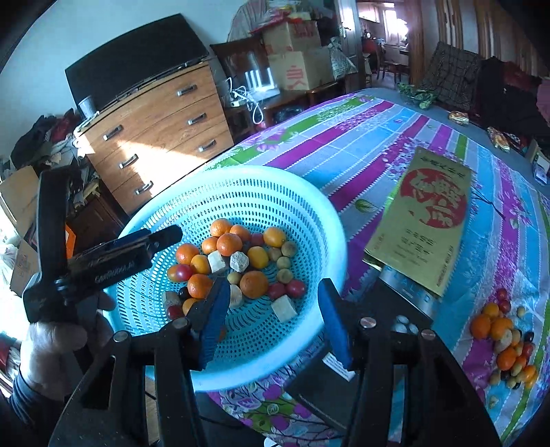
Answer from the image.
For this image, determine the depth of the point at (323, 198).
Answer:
About 273 millimeters
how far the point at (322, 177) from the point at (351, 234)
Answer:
About 171 millimeters
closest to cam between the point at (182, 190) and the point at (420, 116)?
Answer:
The point at (182, 190)
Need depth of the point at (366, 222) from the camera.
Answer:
About 373 millimeters
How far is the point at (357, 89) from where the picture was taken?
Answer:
About 1853 millimeters
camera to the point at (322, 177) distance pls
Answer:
About 470 millimeters
